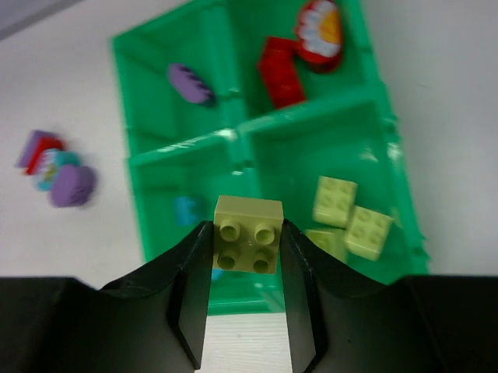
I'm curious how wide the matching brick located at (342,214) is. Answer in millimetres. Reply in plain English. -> Side to side, the width of the matching brick located at (342,214) is about 35 millimetres.
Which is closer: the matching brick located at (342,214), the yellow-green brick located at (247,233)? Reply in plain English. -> Of the matching brick located at (342,214) and the yellow-green brick located at (247,233), the camera is closer to the yellow-green brick.
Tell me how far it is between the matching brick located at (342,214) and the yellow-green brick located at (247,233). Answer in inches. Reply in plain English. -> Going straight from the matching brick located at (342,214) to the yellow-green brick located at (247,233) covers 6.8 inches.
